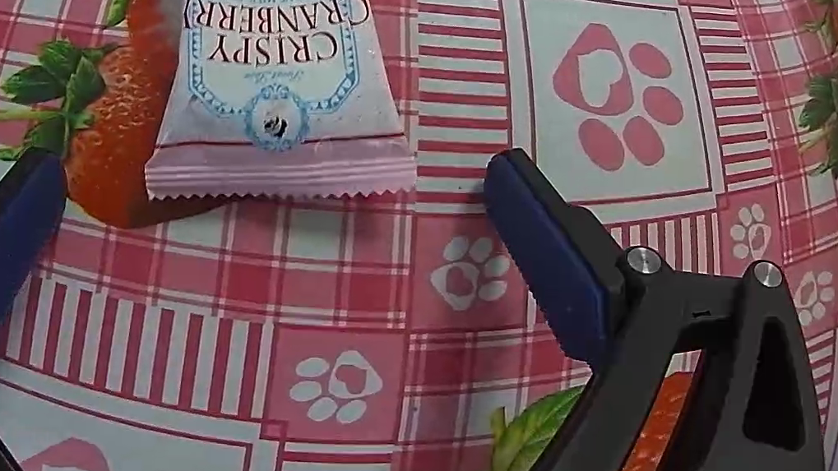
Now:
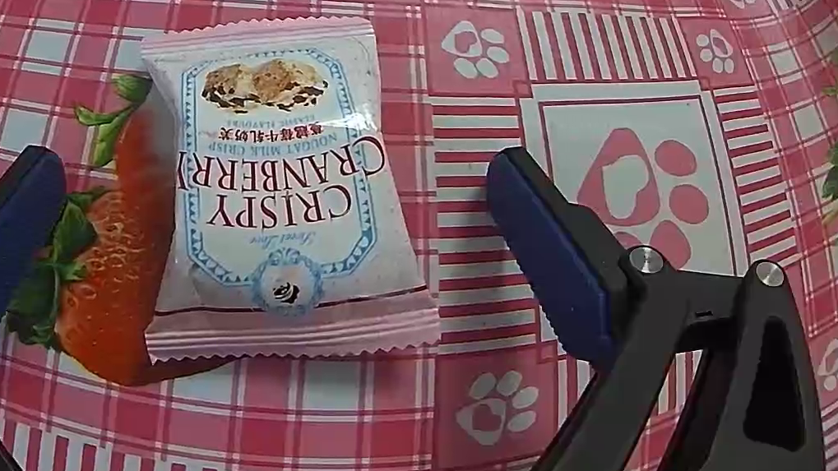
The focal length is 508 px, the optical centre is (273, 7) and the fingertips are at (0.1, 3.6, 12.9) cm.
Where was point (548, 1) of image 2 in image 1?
out of view
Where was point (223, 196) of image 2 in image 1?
[223, 36]
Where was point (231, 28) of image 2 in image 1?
out of view
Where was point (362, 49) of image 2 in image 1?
out of view
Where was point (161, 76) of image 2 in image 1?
out of view
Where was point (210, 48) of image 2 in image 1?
out of view
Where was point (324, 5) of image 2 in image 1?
out of view
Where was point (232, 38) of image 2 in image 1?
out of view
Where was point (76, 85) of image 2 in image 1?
out of view
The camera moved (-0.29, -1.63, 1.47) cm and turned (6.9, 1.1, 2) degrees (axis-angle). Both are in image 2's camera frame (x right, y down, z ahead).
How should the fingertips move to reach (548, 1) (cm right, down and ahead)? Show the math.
Match in image 1: out of view, so can't triangulate
Depth ≈ 13.8 cm
Right of the camera ≈ 8.3 cm
Down from the camera ≈ -0.2 cm
Offset = (right, down, depth) - fingertips = (8.3, -0.2, 13.8) - (0.1, 3.6, 12.9) = (8.2, -3.8, 0.9) cm
Between the fingers? no
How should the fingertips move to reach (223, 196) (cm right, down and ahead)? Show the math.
Match in image 1: (223, 36)
Lens distortion: too large to triangulate
Depth ≈ 9.0 cm
Right of the camera ≈ -0.9 cm
Down from the camera ≈ 3.5 cm
Offset = (right, down, depth) - fingertips = (-0.9, 3.5, 9.0) - (0.1, 3.6, 12.9) = (-1.0, -0.1, -3.9) cm
Between the fingers? maybe
